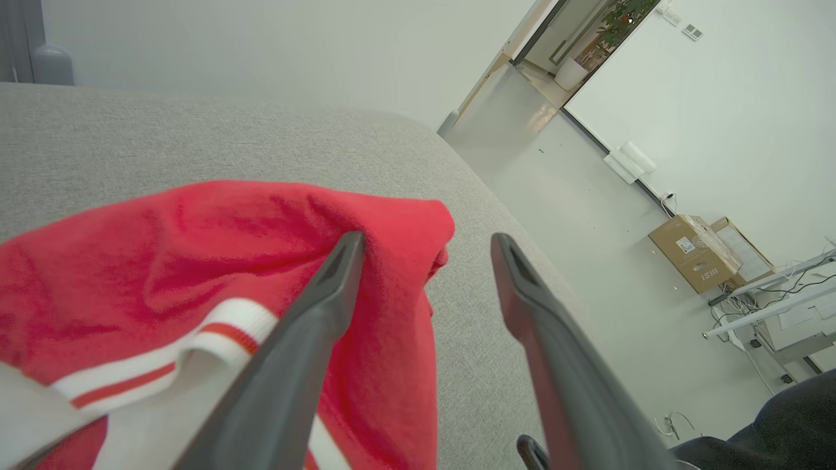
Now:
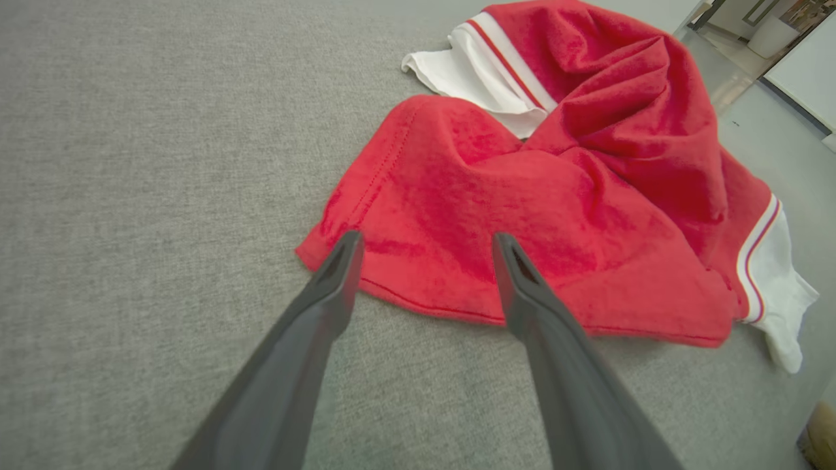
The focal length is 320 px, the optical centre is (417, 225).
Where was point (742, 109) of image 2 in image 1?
[547, 136]
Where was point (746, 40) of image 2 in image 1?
[553, 75]
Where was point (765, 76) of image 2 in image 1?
[565, 107]
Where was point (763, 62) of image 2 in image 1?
[565, 94]
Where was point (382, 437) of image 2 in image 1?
out of view
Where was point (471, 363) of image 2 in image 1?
out of view
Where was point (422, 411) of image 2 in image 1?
out of view
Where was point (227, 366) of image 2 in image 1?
out of view
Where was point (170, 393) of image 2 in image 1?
out of view
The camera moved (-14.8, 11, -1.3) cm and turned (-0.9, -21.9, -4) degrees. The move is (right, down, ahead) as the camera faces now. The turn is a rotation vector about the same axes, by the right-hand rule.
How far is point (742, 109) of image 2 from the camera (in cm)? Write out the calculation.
In image 1: (547, 136)
Lens distortion: too large to triangulate
Depth by eye ≈ 196.5 cm
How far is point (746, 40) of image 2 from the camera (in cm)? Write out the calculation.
In image 1: (553, 75)
Lens distortion: too large to triangulate
Depth by eye ≈ 314.9 cm
